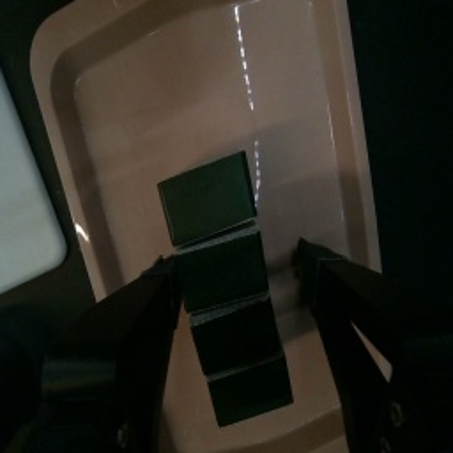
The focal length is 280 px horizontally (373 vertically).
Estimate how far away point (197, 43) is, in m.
0.140
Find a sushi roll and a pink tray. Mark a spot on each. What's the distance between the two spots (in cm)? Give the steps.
Sushi roll: pixel (213, 206), depth ≈ 12.2 cm
Pink tray: pixel (124, 124), depth ≈ 14.4 cm
Offset across the image ≈ 5.8 cm
Depth offset = 14.4 - 12.2 = 2.2 cm
Total distance = √(offset across the image² + depth offset²) = √(5.8² + 2.2²) = 6.2 cm
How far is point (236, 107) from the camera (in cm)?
14.6
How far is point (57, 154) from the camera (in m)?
0.136
